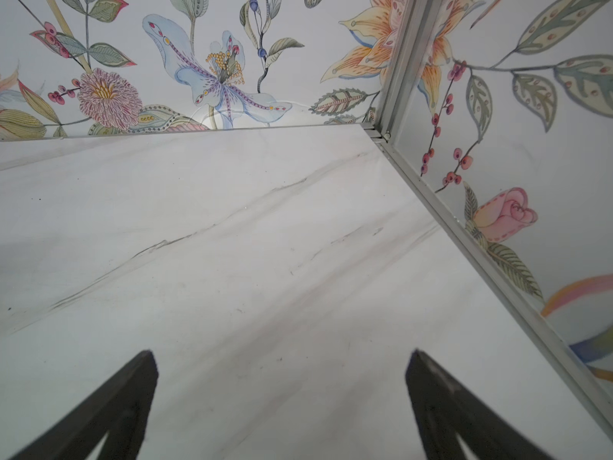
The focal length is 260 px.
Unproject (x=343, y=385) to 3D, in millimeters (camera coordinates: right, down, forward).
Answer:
(23, 96, 178)

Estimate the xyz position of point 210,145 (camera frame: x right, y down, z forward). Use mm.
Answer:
(-142, -117, 360)

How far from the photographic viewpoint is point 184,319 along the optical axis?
192 millimetres

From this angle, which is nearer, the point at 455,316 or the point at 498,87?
the point at 455,316

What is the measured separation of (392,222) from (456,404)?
222 mm

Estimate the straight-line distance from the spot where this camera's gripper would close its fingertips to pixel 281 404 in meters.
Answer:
0.09

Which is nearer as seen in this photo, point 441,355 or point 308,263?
point 441,355

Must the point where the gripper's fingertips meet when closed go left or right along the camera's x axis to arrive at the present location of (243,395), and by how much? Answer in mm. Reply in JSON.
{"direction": "left", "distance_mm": 30}

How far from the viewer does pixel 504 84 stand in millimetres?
296

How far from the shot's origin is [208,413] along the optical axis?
15.7 centimetres

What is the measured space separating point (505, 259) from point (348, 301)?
0.21m

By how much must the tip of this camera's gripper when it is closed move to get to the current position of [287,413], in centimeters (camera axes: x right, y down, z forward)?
(-0.1, 5.9, 6.7)

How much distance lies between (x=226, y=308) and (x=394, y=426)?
5.22 inches

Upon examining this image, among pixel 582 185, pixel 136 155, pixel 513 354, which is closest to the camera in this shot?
pixel 513 354

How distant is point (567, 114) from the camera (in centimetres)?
24.8

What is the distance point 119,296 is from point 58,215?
13.4cm

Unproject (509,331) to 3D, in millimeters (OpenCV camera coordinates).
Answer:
(154, 72, 219)

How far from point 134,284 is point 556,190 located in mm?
387

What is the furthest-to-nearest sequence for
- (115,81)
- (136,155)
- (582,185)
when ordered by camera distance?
(115,81), (136,155), (582,185)

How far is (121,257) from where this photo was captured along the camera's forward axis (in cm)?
22.0

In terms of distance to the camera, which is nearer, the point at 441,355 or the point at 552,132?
the point at 441,355

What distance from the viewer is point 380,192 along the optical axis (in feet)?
1.06

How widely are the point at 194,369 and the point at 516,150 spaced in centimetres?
36.1

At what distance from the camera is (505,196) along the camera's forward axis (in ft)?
1.01

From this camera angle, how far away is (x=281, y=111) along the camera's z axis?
451 millimetres

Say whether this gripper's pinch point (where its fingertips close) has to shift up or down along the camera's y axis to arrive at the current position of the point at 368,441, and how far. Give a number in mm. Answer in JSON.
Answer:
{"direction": "down", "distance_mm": 69}

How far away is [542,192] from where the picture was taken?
27.5 centimetres
